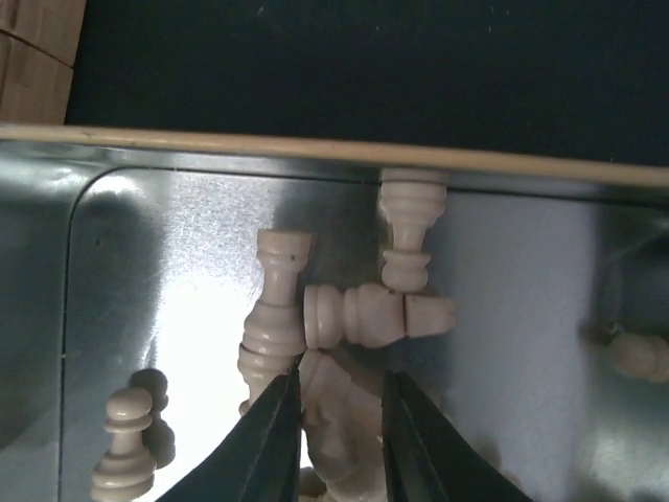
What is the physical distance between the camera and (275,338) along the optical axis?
102 mm

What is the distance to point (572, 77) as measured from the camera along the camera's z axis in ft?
0.367

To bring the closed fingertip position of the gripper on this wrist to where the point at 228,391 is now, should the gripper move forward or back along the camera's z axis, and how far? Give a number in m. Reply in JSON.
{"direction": "forward", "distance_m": 0.024}

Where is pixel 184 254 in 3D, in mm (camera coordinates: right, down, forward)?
(-42, 1, 117)

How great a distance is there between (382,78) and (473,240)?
0.052 m

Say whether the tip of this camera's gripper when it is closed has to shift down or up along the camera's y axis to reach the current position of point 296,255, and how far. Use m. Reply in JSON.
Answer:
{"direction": "up", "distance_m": 0.032}

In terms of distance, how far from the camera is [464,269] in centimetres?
11.3

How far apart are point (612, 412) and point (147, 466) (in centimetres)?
13.1

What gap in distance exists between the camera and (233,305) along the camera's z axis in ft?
0.385

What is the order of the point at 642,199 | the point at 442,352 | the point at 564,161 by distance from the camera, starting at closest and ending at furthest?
1. the point at 564,161
2. the point at 642,199
3. the point at 442,352

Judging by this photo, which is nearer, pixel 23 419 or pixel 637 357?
pixel 637 357

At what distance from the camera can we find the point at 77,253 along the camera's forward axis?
0.389ft

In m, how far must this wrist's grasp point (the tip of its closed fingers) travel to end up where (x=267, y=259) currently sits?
0.037

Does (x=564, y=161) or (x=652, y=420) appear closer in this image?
(x=564, y=161)

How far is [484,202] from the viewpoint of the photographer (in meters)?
0.111

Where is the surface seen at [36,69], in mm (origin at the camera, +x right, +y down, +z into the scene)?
(-76, -47, 104)

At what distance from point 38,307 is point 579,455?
16.2 centimetres

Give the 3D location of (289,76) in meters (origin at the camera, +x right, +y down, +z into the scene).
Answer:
(-0.012, -0.050, 0.116)

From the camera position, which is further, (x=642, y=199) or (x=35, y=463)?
(x=35, y=463)

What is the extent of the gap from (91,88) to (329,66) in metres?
0.070

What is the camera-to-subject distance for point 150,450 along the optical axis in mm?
121

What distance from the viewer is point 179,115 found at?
0.118 meters

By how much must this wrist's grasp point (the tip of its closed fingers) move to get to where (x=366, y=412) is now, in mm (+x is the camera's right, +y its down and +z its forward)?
(6, 5, 1)

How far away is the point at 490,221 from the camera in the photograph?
0.112 m

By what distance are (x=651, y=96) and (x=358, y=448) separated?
12.1 cm

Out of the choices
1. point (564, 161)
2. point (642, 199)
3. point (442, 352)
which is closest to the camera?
point (564, 161)

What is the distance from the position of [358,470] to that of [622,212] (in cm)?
9.6
